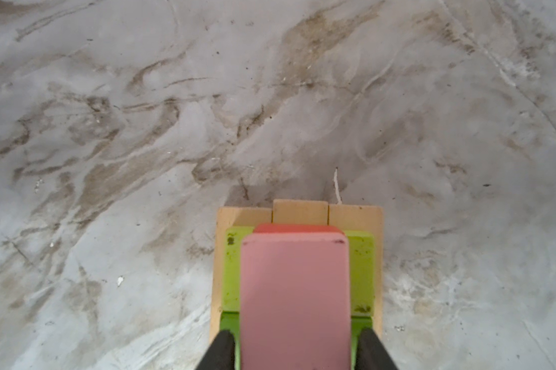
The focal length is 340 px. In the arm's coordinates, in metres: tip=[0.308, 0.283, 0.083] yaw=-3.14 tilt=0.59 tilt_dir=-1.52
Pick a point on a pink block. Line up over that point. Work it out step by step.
Pink block: pixel (295, 267)
Going straight down, the gripper lands at: (292, 349)
Error right in the picture ≈ 0.001 m
Error up in the picture ≈ 0.022 m
Picture right, in the arm's axes = (cos(yaw), sin(yaw)) = (cos(-3.14), sin(-3.14)) = (-1.000, -0.002)
Picture up, in the arm's axes = (-sin(yaw), cos(yaw)) = (0.002, -1.000)
Move = error right * picture right + error up * picture up = 0.001 * (-1.000, -0.002) + 0.022 * (0.002, -1.000) = (-0.001, -0.022) m
New position = tip + move = (0.308, 0.283) + (-0.001, -0.022) = (0.307, 0.261) m
Length of the move = sqrt((-0.001)^2 + (-0.022)^2) = 0.022 m
Lined up before moving (within 0.02 m)? 0.022 >= 0.02, so no
